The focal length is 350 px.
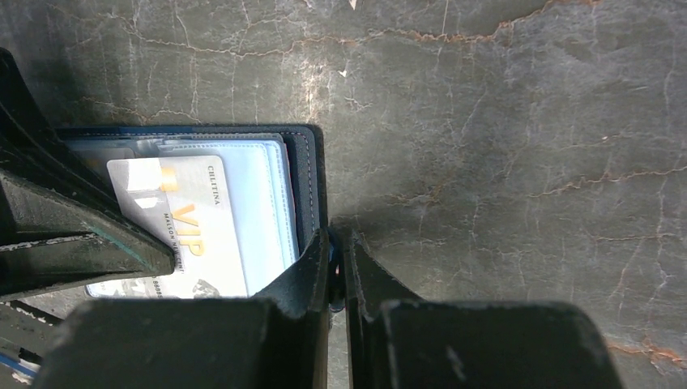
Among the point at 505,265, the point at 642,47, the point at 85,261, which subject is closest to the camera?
the point at 642,47

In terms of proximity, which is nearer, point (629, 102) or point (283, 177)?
point (629, 102)

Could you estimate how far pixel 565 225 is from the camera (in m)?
0.13

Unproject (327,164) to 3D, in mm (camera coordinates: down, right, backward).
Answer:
(-13, -6, -146)

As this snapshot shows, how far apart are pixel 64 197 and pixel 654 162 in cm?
22.1

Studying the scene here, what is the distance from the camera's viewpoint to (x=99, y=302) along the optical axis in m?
0.04

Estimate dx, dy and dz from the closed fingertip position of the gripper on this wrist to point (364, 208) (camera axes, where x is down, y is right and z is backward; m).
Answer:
(-0.011, 0.011, 0.002)

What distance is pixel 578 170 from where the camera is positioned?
0.392ft

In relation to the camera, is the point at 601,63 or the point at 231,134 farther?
the point at 231,134

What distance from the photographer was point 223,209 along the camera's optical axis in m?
0.16

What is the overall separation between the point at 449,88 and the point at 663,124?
0.07 meters

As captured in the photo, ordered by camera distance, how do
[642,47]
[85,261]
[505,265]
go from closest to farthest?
[642,47]
[505,265]
[85,261]

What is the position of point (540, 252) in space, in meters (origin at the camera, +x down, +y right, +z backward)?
(0.021, 0.075, -0.132)

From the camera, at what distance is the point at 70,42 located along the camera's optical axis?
16.5 centimetres

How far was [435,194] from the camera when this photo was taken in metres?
0.14

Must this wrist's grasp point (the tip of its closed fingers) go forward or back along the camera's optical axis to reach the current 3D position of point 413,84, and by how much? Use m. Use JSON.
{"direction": "back", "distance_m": 0.023}

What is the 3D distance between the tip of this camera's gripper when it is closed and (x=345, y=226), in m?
0.005

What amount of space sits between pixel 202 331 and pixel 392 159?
0.11 m

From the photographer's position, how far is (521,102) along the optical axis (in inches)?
4.65

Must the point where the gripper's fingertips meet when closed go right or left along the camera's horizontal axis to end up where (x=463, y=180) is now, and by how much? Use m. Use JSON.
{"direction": "right", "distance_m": 0.048}

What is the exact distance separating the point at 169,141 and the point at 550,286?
0.17 m

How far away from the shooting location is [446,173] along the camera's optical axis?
133 millimetres

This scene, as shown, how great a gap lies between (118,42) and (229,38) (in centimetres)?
5.8

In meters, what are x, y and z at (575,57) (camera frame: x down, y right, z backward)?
(-0.044, 0.074, -0.110)

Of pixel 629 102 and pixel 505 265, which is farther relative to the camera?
pixel 505 265

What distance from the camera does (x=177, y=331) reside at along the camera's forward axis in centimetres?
3.3
